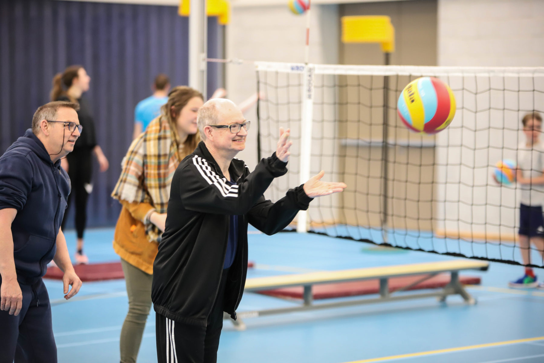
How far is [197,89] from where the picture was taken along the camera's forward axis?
9.06 m

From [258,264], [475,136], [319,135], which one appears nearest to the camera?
[258,264]

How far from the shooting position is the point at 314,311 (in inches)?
412

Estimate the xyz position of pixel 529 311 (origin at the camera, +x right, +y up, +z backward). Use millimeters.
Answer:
(2086, -1055, -10297)

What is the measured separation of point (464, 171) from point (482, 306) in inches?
257

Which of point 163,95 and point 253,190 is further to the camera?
point 163,95

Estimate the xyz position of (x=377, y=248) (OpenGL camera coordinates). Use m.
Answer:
(1.32, -0.83, -15.83)

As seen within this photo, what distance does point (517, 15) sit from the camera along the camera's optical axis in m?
16.2

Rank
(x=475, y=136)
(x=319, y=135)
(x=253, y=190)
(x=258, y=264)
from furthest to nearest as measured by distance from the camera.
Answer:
(x=319, y=135) → (x=475, y=136) → (x=258, y=264) → (x=253, y=190)

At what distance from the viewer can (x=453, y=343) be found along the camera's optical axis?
8672 millimetres

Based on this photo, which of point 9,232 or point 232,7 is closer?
point 9,232

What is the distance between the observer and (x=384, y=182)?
1766cm

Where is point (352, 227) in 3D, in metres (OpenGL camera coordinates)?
(1.25, -0.71, -19.73)

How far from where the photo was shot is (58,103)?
5445 mm

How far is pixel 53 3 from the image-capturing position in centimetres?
1756

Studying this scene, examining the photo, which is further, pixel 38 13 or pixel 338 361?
pixel 38 13

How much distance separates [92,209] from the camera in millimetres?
18516

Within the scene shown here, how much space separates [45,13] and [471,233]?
21.4ft

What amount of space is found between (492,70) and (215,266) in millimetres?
4738

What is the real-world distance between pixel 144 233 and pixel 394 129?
1212cm

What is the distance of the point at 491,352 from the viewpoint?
832 centimetres

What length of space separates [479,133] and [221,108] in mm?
12355

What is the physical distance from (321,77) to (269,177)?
14655mm
